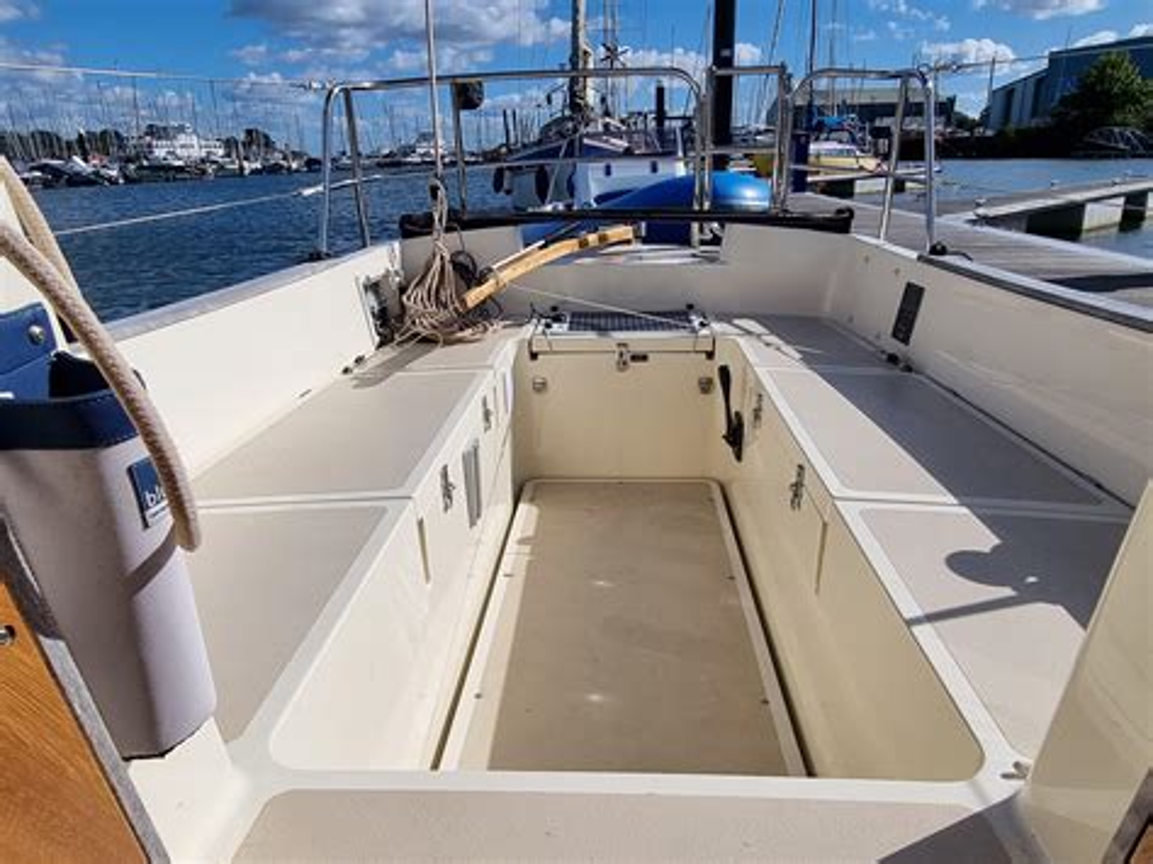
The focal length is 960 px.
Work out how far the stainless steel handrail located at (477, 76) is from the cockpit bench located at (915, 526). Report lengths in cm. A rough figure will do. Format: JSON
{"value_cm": 232}
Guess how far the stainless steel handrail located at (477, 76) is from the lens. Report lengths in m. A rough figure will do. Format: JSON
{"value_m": 3.40}
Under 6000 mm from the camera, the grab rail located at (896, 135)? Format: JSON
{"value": true}
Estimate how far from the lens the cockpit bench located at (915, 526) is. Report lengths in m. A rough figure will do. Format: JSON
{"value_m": 1.88}
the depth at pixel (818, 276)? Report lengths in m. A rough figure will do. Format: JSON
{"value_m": 3.50}
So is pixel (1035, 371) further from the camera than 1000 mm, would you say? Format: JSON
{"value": true}
